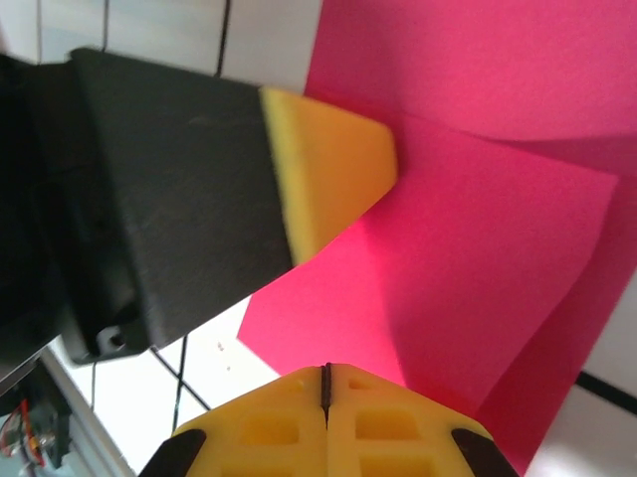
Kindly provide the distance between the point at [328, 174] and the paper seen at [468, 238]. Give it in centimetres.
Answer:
4.0
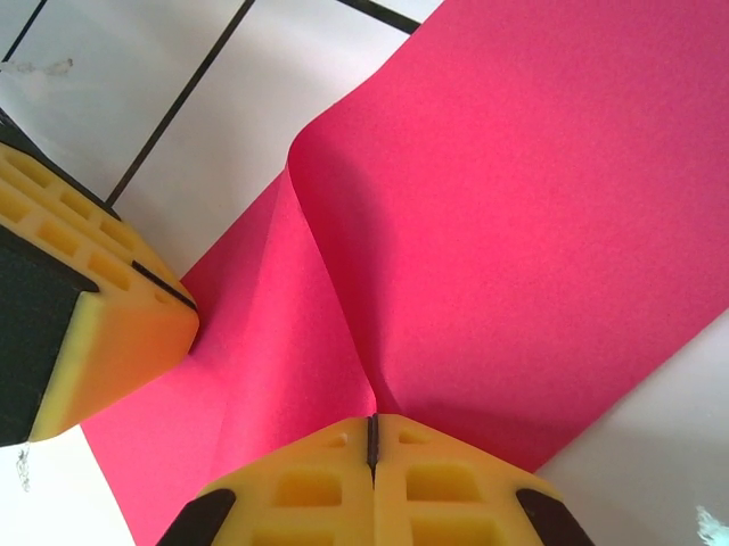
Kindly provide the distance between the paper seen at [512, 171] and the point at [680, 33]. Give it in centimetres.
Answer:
4.3
